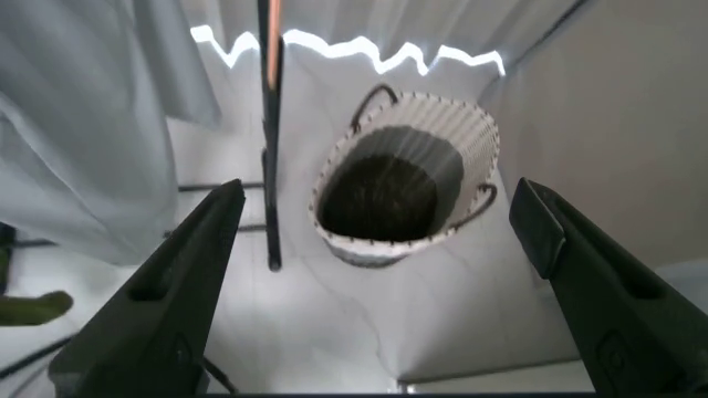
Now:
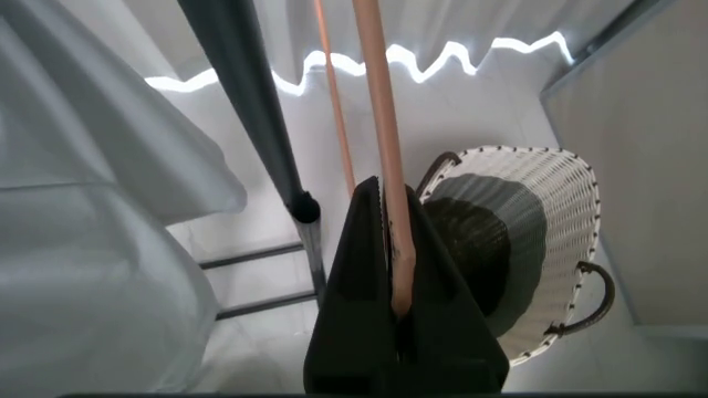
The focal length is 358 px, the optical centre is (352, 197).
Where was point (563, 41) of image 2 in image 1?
[500, 61]
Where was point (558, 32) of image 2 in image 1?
[496, 52]
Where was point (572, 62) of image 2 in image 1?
[506, 78]
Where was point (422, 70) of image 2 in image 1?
[382, 61]
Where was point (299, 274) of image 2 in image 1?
[253, 209]
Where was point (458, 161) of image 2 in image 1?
[395, 100]
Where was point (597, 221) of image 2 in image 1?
[496, 158]
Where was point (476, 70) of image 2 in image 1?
[427, 71]
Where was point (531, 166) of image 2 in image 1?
[454, 122]
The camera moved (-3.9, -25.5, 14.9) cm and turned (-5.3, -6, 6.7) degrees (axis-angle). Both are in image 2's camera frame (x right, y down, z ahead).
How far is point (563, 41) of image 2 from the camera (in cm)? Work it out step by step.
In image 1: (500, 61)
Lens distortion: small
Without the rotation = (500, 61) rotated by (5.3, 6, -6.7) degrees = (533, -7)
Shift in y = -7 - 41 = -48 px
Pixels from centre = -7 - 197 = -204 px
Depth = (focal length * move down - pixels from centre * move ahead) / shift = (358 * (-25.5) - (-204) * 14.9) / (-48) = (-9129 - (-3039.6)) / (-48) = -6089.4 / (-48) = 126.9 cm
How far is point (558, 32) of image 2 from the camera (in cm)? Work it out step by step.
In image 1: (496, 52)
Lens distortion: small
Without the rotation = (496, 52) rotated by (5.3, 6, -6.7) degrees = (528, -16)
Shift in y = -16 - 32 = -48 px
Pixels from centre = -16 - 197 = -213 px
Depth = (focal length * move down - pixels from centre * move ahead) / shift = (358 * (-25.5) - (-213) * 14.9) / (-48) = (-9129 - (-3173.7)) / (-48) = -5955.3 / (-48) = 124.1 cm
